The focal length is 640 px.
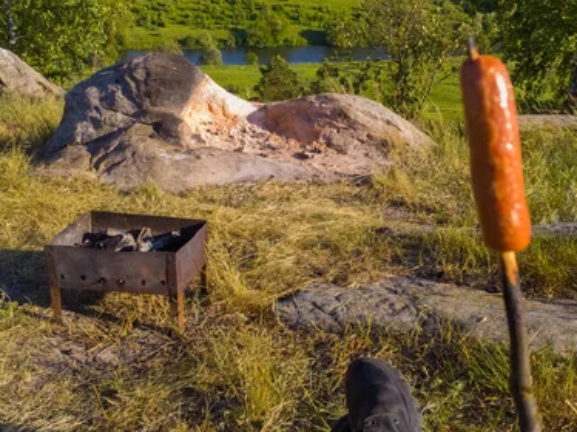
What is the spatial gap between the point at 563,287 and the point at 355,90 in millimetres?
13151

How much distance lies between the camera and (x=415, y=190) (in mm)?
6068

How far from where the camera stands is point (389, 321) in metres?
3.56

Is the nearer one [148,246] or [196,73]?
[148,246]

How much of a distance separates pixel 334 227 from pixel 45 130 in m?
5.04

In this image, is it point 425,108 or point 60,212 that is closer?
point 60,212

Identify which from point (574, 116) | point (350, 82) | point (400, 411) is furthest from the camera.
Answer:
point (350, 82)

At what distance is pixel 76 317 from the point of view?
412 centimetres

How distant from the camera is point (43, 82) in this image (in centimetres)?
1463

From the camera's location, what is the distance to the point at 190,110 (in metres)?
7.48

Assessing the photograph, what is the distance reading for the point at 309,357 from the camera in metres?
3.46

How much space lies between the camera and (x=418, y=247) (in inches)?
177

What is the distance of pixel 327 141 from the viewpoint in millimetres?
7599

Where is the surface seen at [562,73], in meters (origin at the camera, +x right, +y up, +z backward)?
(6.58, 3.43, -15.03)

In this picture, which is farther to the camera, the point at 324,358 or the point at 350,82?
the point at 350,82

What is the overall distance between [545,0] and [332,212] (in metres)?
10.8

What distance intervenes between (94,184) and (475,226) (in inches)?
145

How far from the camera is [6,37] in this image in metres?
18.7

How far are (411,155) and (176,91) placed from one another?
282cm

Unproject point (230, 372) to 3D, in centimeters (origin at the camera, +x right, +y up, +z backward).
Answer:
(-29, -78, -330)

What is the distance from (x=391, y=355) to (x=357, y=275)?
892 millimetres

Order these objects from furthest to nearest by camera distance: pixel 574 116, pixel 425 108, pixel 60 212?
pixel 425 108, pixel 574 116, pixel 60 212

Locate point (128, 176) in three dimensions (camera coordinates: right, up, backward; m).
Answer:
(-1.59, 0.40, -6.50)
